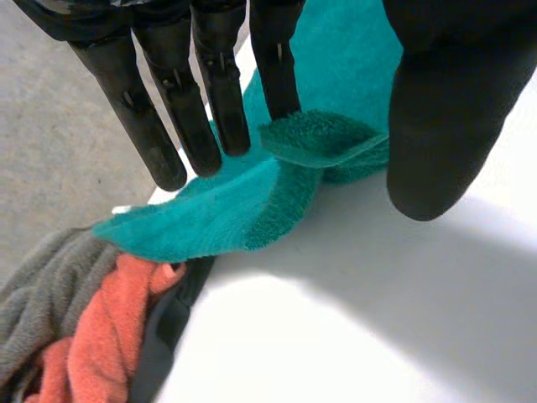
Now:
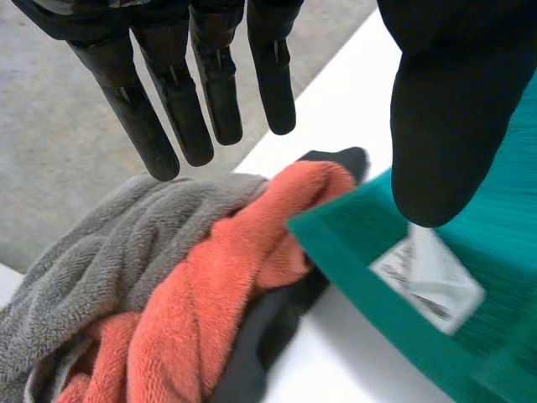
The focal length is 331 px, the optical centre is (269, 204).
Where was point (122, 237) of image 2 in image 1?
[47, 283]
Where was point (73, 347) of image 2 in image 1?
[22, 376]
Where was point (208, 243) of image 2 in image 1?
[115, 272]
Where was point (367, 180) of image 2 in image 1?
hidden
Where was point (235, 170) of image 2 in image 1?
[147, 204]
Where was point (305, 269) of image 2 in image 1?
[176, 274]
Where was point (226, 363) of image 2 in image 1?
[139, 350]
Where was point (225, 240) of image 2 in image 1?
[125, 267]
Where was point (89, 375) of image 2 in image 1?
[39, 392]
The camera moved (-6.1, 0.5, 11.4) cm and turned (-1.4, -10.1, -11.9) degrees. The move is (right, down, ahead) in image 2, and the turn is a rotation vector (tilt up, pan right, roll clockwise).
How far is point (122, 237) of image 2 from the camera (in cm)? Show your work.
Match in image 1: (47, 283)
Lens distortion: small
Corrected for the turn = (47, 283) rotated by (1.4, 10.1, 11.9) degrees = (115, 230)
Parallax in x = 115 - 122 = -7 px, too small to triangulate
Depth by eye: about 24.5 cm
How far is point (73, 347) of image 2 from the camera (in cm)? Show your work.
Match in image 1: (22, 376)
Lens distortion: small
Corrected for the turn = (22, 376) rotated by (1.4, 10.1, 11.9) degrees = (80, 305)
Parallax in y = 305 - 347 = -42 px
Pixels from centre = 305 - 204 = 101 px
Depth = (focal length * move down - pixels from centre * move ahead) / parallax = (331 * 0.5 - 101 * 11.4) / (-42) = (165.5 - 1151.4) / (-42) = -985.9 / (-42) = 23.5 cm
